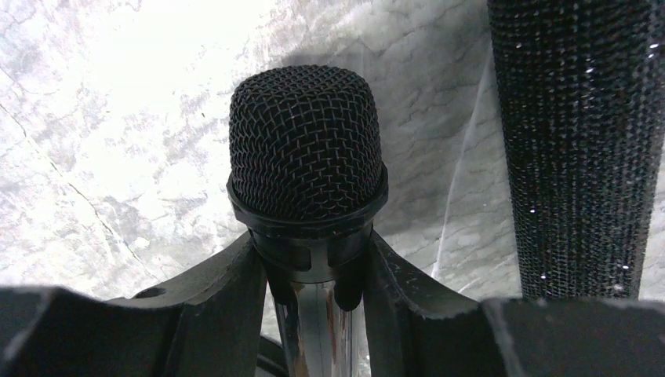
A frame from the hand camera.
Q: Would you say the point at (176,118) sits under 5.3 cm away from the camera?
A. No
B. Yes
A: A
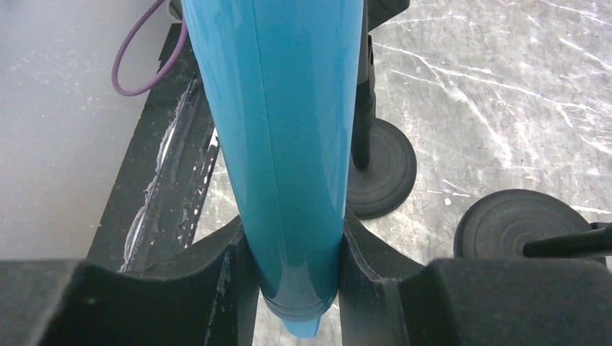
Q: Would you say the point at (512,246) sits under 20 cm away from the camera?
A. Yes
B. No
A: B
